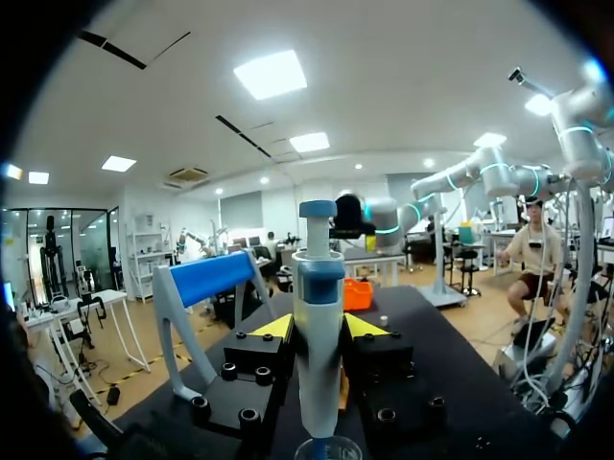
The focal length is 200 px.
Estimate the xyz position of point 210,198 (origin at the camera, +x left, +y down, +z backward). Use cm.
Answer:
(330.2, -128.6, -565.5)

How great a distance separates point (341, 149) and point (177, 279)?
4044 millimetres

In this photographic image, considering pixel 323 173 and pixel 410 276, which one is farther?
pixel 323 173

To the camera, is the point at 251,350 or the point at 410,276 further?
the point at 410,276

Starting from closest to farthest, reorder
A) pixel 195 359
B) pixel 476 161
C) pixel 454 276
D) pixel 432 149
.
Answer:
pixel 195 359 < pixel 476 161 < pixel 454 276 < pixel 432 149

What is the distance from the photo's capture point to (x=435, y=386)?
25.4 cm

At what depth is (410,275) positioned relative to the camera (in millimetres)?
3867

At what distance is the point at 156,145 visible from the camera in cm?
207.8

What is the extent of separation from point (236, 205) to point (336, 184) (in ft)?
10.154

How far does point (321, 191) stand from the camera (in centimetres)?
558.3

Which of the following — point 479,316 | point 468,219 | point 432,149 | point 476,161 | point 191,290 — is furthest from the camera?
point 468,219

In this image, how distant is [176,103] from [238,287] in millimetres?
2307

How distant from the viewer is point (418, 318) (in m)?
0.556

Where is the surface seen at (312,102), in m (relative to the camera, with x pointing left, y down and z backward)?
(0.054, -1.705, -2.099)

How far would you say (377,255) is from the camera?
2.102 m

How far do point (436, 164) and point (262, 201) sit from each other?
5.037 meters

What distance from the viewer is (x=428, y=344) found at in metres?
0.403

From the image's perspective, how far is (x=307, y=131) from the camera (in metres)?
2.910

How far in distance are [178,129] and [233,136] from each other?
88.5cm

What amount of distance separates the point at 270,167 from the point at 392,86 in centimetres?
305.3

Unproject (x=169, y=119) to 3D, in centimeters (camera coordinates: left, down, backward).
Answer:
(179.4, -147.4, -166.1)

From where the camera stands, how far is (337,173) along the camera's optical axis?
5.122 metres

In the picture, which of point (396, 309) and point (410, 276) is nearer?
point (396, 309)
